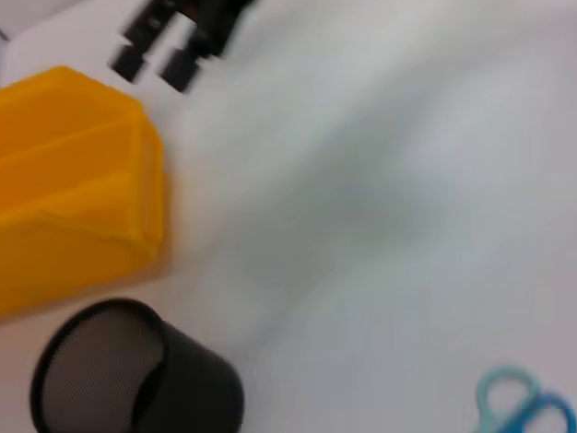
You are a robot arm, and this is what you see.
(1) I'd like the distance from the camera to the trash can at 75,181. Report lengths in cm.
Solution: 53.0 centimeters
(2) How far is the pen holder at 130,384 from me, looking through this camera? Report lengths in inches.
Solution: 14.4 inches
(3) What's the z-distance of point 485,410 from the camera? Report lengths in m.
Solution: 0.337 meters
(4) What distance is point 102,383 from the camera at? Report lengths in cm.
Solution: 35.1 centimeters
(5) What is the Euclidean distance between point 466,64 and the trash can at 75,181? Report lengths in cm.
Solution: 37.7 centimeters
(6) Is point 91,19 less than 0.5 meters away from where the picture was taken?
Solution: no
